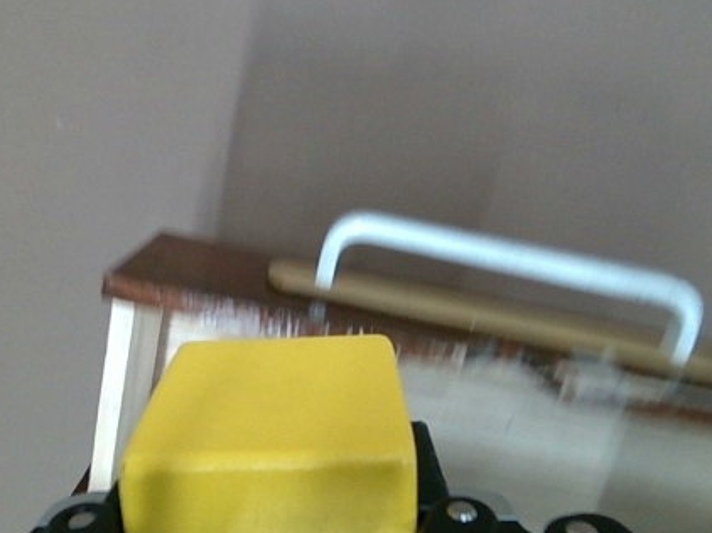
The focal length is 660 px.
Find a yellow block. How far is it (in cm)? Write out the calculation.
Pixel: (269, 469)
Opposite edges: (120, 483), (415, 474)
Size in pixels = √((415 − 120)² + (483 − 474)²) = 295 px
Real size ≈ 5.0 cm
Distance = focal length × real size / size in pixels = 660 × 5.0 / 295 = 11.2 cm
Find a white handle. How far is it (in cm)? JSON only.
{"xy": [636, 284], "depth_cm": 27.9}
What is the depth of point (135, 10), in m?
0.396
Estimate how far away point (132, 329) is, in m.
0.270
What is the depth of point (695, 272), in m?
0.429
